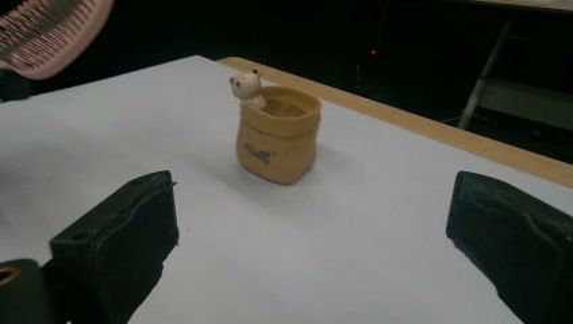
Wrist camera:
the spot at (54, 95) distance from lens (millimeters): 452
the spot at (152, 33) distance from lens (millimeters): 1171
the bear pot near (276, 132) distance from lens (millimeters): 263
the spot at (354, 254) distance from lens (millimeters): 234
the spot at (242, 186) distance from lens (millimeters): 296
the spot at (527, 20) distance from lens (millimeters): 811
